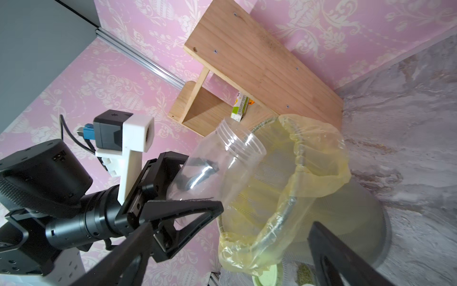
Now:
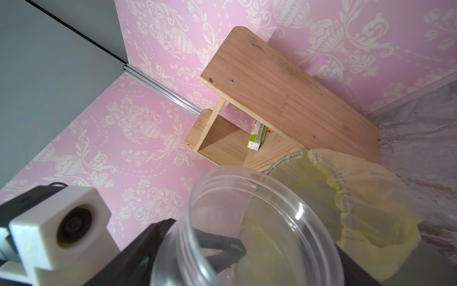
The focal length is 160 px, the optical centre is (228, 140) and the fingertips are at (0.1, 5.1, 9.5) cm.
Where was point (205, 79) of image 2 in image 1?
[189, 48]
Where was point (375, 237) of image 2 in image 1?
[317, 171]
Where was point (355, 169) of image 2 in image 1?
[311, 126]
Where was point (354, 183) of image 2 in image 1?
[308, 136]
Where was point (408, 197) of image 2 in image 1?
[342, 144]
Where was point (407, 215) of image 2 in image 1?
[340, 156]
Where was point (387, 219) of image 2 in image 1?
[327, 159]
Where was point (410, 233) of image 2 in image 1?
[342, 168]
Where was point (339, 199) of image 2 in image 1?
[296, 147]
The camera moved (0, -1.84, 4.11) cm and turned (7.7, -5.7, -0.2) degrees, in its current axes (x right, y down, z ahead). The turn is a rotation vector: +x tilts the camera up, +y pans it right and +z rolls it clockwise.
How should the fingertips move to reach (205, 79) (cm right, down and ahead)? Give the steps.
Same point in image 1: (189, 48)
Lens distortion: small
Corrected for the turn = (189, 48) rotated by (-7.7, 5.7, 0.2) degrees = (208, 76)
Disparity in x = 208 - 205 = 3 px, too small to triangulate
Depth ≈ 30.7 cm
Right of the camera ≈ -4.4 cm
Down from the camera ≈ -10.9 cm
From the fingertips = (right, down, depth) - fingertips = (-4.4, -10.9, 30.7) - (0.1, 5.1, 9.5) = (-4.5, -16.0, 21.2) cm
Between the fingers? no
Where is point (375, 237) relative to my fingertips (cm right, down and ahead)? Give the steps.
Same point in image 1: (317, 171)
Lens distortion: small
Corrected for the turn = (317, 171) rotated by (-7.7, 5.7, 0.2) degrees = (343, 197)
Disparity in y = 197 - 237 = -40 px
Pixels from centre = 197 - 140 = 57 px
Depth = (focal length × move down - pixels from centre × move ahead) / disparity = (160 × (-1.84) - 57 × 4.11) / (-40) = (-294.4 - 234.27) / (-40) = -528.67 / (-40) = 13.2 cm
Right of the camera ≈ 12.1 cm
Down from the camera ≈ 7.5 cm
From the fingertips = (right, down, depth) - fingertips = (12.1, 7.5, 13.2) - (0.1, 5.1, 9.5) = (12.0, 2.4, 3.7) cm
Between the fingers? no
